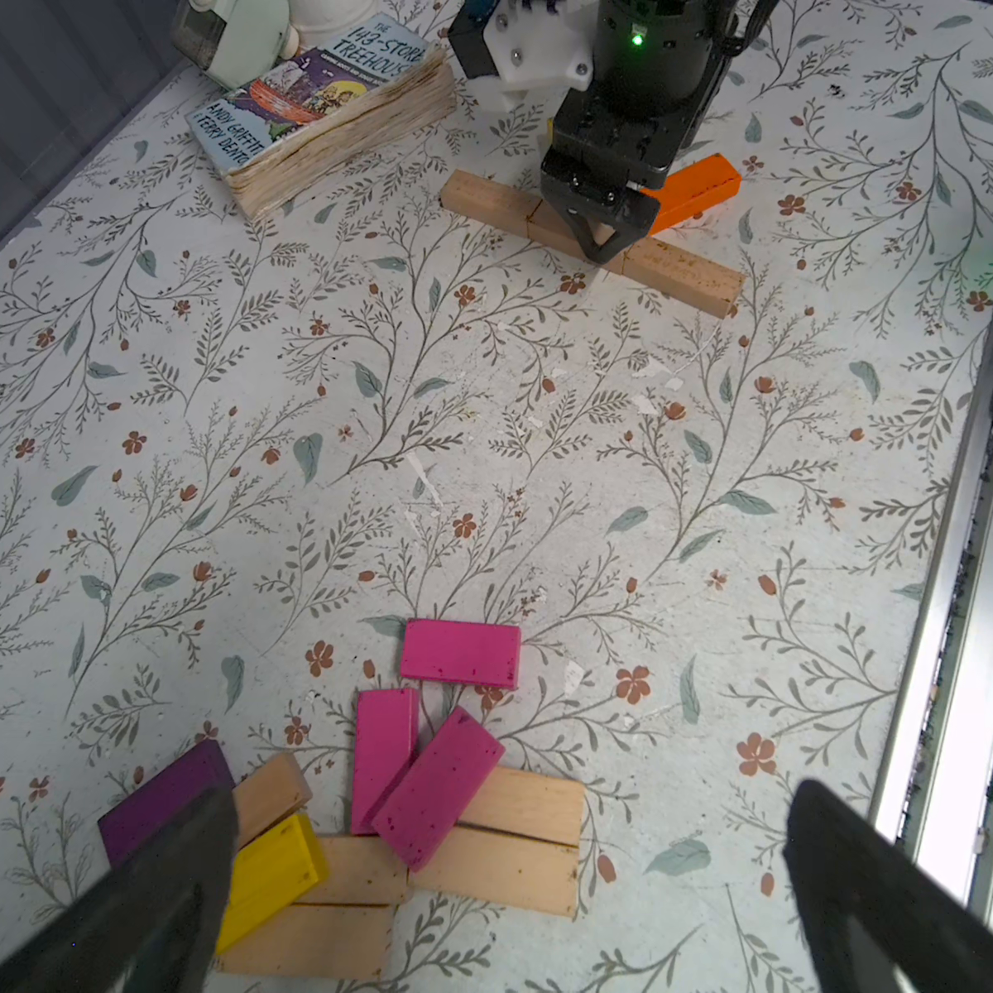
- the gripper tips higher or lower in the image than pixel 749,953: higher
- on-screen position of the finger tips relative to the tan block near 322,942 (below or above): above
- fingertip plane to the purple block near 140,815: 11.4 cm
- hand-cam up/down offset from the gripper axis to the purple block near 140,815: down: 16.5 cm
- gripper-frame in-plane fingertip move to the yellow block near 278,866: left: 9.9 cm; down: 15.7 cm
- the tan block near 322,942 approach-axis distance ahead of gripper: 7.1 cm
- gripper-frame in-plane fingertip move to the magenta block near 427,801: left: 3.5 cm; down: 13.6 cm
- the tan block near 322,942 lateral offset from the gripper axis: left: 8.0 cm
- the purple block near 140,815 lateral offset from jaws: left: 17.8 cm
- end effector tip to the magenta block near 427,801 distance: 17.2 cm
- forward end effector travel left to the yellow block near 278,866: 8.6 cm
